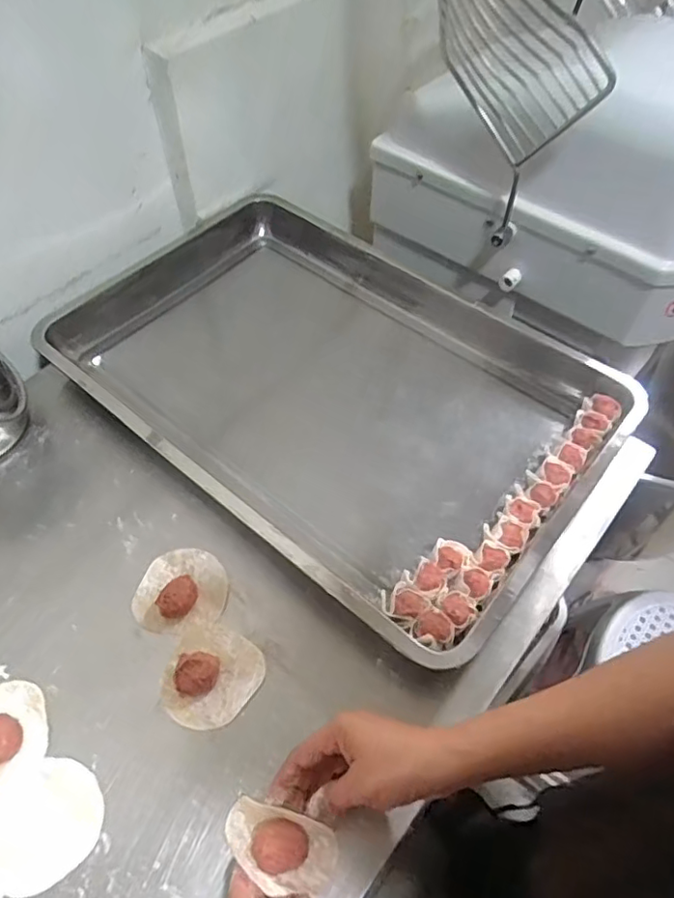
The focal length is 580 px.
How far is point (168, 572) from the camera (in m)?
0.518
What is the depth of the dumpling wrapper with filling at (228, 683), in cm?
48.7
